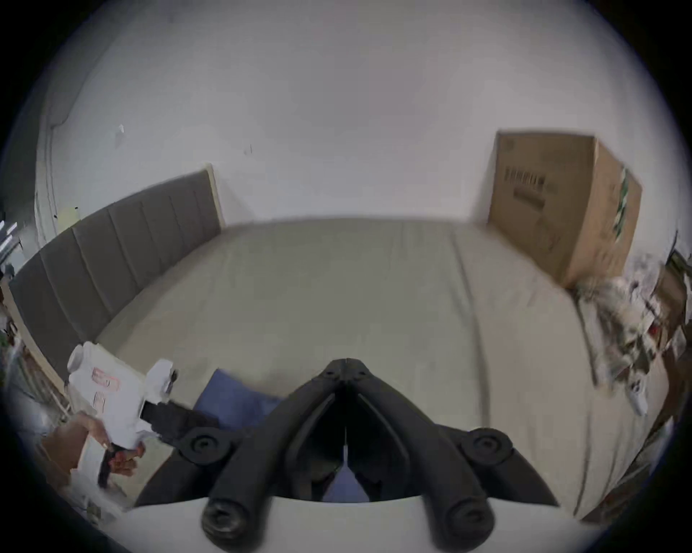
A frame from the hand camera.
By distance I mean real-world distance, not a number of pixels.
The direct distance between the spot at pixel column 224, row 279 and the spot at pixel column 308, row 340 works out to 15.1 inches.
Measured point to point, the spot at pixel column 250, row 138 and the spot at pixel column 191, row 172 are 18.0 inches apart.
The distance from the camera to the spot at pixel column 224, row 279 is 22.3 inches.
